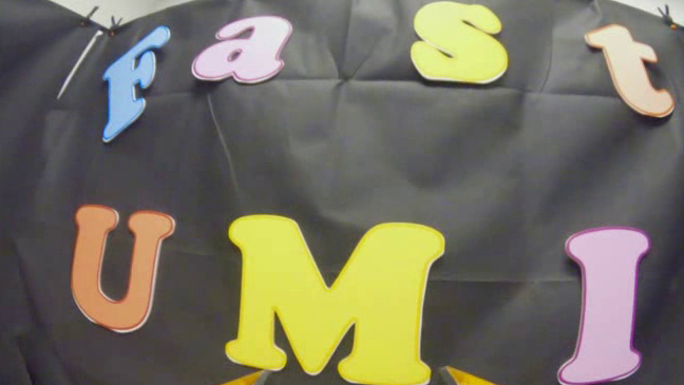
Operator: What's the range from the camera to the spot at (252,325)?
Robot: 51.7 cm
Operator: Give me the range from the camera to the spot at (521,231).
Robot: 47.3 cm
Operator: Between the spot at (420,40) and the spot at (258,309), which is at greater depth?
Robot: the spot at (420,40)
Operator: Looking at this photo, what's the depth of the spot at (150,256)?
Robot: 58.5 cm
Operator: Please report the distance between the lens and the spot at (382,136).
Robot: 57.3 cm
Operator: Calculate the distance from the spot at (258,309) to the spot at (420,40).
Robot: 65.9 cm
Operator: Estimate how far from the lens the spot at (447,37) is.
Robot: 60.4 cm
